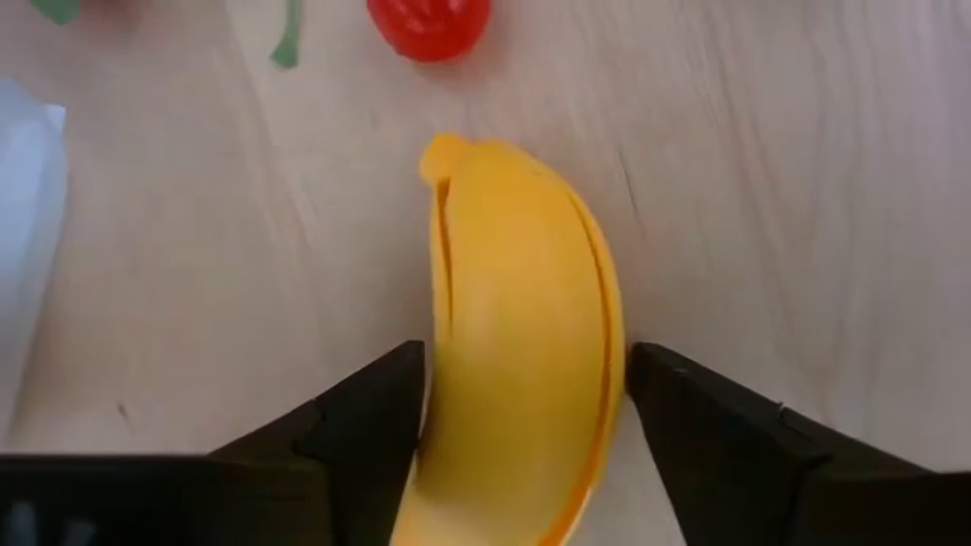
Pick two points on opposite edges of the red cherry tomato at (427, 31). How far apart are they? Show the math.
Real size ~ 1.8 cm
Edges: (380, 31), (481, 31)
Size in the image = 481 - 380 = 101 px
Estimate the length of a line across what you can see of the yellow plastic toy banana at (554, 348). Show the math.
Real size ~ 3.3 cm
Edges: (435, 340), (623, 354)
Size in the image = sqrt((623 - 435)**2 + (354 - 340)**2) = 189 px
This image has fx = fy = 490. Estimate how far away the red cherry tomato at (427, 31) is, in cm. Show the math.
Depth = focal length * real size / size in the image = 490 * 1.8 / 101 = 8.7 cm
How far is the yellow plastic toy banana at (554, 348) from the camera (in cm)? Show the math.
Depth = focal length * real size / size in the image = 490 * 3.3 / 189 = 8.6 cm
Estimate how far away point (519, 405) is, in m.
0.082
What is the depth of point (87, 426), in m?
0.116
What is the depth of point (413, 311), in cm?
9.8
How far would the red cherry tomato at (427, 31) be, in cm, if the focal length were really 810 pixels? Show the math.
Depth = focal length * real size / size in the image = 810 * 1.8 / 101 = 14.4 cm
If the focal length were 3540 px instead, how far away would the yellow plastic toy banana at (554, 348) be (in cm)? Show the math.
Depth = focal length * real size / size in the image = 3540 * 3.3 / 189 = 61.8 cm
